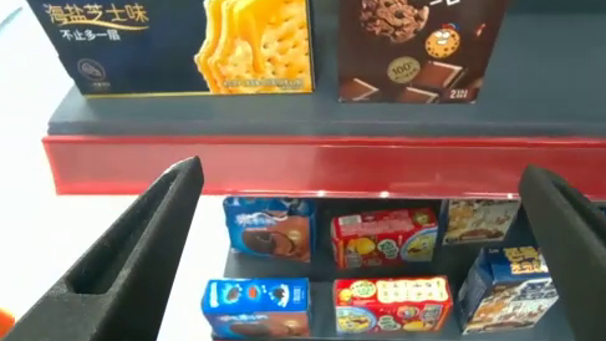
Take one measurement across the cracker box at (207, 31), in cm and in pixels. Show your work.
True size: about 15.8 cm
Edge pixels: (46, 31), (309, 31)
Size in the image = 309 - 46 = 263 px
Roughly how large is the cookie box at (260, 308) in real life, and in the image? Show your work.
True size: about 13.2 cm
Edge pixels: (202, 308), (309, 308)
Size in the image = 309 - 202 = 107 px
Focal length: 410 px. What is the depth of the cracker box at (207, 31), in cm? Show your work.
Distance from the camera = focal length * true size / size in the image = 410 * 15.8 / 263 = 24.6 cm
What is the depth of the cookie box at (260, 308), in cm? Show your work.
Distance from the camera = focal length * true size / size in the image = 410 * 13.2 / 107 = 50.6 cm
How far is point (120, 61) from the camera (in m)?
0.256
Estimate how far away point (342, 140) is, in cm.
25.0
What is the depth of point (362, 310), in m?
0.517
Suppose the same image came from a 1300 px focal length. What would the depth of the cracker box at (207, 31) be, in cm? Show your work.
Distance from the camera = focal length * true size / size in the image = 1300 * 15.8 / 263 = 78.1 cm
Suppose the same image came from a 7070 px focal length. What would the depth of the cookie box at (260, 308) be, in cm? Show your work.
Distance from the camera = focal length * true size / size in the image = 7070 * 13.2 / 107 = 872.2 cm
